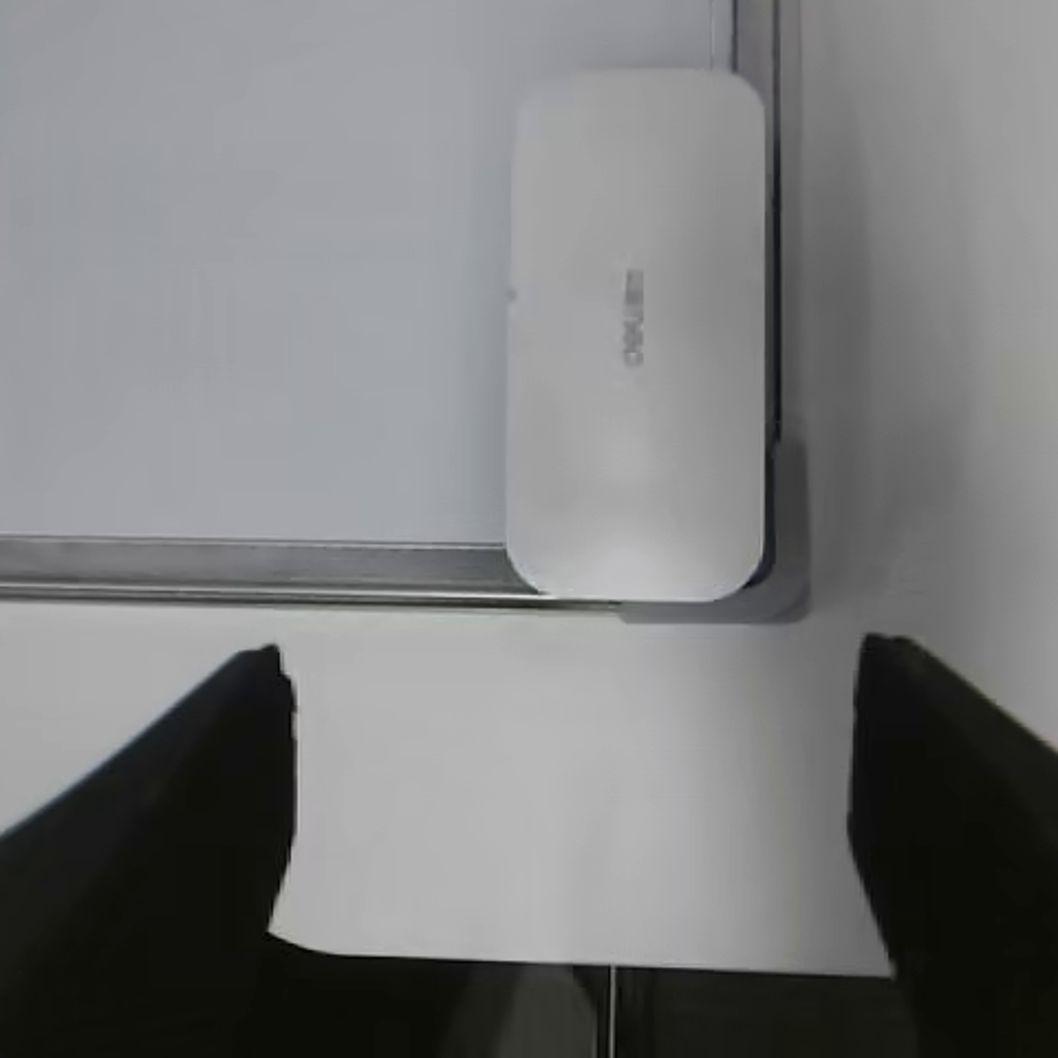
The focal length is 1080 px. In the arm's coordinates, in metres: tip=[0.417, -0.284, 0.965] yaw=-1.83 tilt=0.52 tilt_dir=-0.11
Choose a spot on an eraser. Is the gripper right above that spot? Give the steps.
Eraser: pixel (638, 331)
Spot straight below the gripper: (611, 639)
Gap right in the picture: about 0.007 m
Gap up in the picture: about 0.082 m
Picture right, in the arm's axes = (cos(yaw), sin(yaw)) = (cos(-1.83), sin(-1.83)) = (-0.256, -0.967)
Picture up, in the arm's axes = (-sin(yaw), cos(yaw)) = (0.967, -0.256)
Move = gap right * picture right + gap up * picture up = 0.007 * (-0.256, -0.967) + 0.082 * (0.967, -0.256) = (0.078, -0.028) m
Goal = tip + move = (0.417, -0.284) + (0.078, -0.028) = (0.495, -0.312) m
Length of the move = sqrt(0.078^2 + (-0.028)^2) = 0.083 m
Lined up (within 0.02 m)? 0.083 >= 0.02, so no
